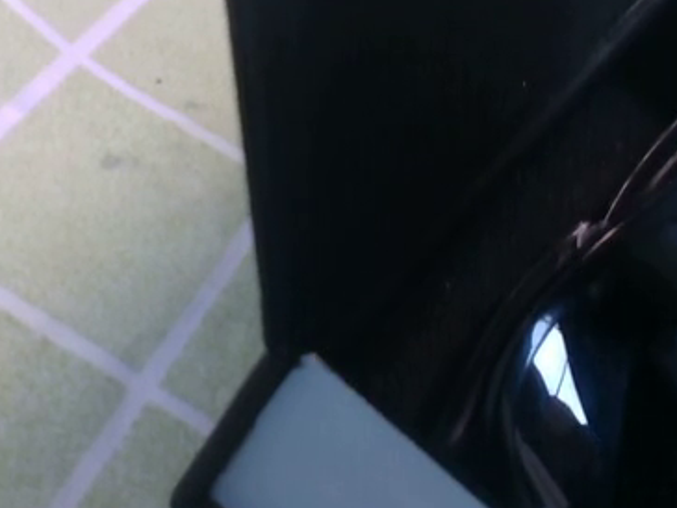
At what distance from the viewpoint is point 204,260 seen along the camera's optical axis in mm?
161

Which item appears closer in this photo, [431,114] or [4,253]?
[431,114]

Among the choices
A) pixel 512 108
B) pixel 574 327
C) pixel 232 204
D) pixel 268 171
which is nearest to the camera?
pixel 268 171

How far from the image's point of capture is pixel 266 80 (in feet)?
0.30

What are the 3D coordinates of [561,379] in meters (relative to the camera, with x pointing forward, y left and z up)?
(0.118, -0.023, -0.013)

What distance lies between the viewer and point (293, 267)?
0.349ft

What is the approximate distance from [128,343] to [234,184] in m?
0.04

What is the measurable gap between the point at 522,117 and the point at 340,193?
0.04 m

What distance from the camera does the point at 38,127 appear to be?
162mm

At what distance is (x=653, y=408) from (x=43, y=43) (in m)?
0.11

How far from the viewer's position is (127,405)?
0.14 metres

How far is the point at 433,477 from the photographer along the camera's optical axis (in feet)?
0.35

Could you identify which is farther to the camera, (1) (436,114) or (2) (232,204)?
(2) (232,204)

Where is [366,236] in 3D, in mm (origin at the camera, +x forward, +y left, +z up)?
(117, -3, 2)

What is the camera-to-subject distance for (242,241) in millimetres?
165

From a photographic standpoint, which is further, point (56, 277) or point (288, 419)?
point (56, 277)

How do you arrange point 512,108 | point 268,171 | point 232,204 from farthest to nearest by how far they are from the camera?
point 232,204, point 512,108, point 268,171

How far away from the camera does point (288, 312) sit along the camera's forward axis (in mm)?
108

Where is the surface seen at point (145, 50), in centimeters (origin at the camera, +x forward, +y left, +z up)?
(18.1, 3.2, 3.3)

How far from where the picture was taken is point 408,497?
0.363ft

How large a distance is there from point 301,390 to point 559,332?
0.03 metres

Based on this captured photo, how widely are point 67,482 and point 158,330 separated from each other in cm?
2.6
